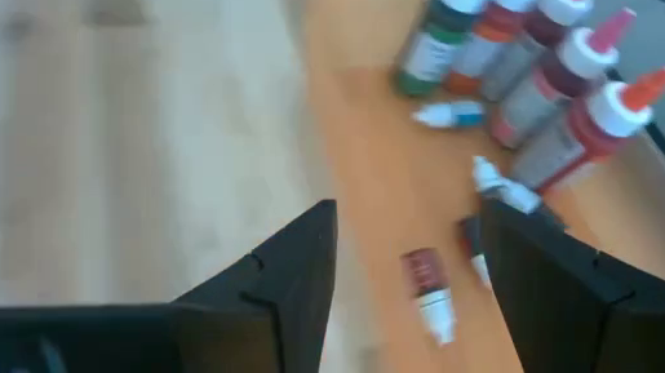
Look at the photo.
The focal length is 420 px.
1. Should you shift left or right to be lined up with the tall bottles seen at (x=522, y=50)? Tell me briefly.
Right!
2. Is moving up or moving down in the wrist cam view what aims the gripper at the tall bottles seen at (x=522, y=50)? Answer in a sentence.
Move up in the image.
3. How far in front of the tool tip does the tall bottles seen at (x=522, y=50) sit along the tool axis, ignoring sideways offset? Tell me briefly.
Around 7.4 in to go.
